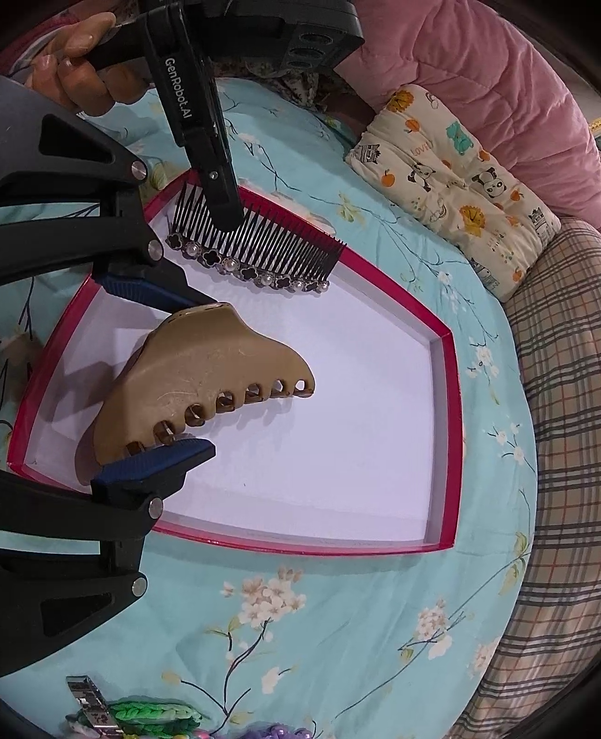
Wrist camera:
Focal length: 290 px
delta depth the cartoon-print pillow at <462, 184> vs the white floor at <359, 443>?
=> About 183 millimeters.
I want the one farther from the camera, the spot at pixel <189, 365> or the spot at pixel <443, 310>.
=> The spot at pixel <443, 310>.
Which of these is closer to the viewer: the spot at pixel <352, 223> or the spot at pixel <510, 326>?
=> The spot at pixel <352, 223>.
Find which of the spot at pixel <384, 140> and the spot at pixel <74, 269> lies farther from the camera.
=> The spot at pixel <384, 140>.
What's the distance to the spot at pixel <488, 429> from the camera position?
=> About 260 millimeters.
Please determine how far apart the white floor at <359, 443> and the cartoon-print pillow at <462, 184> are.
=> About 530 millimeters.
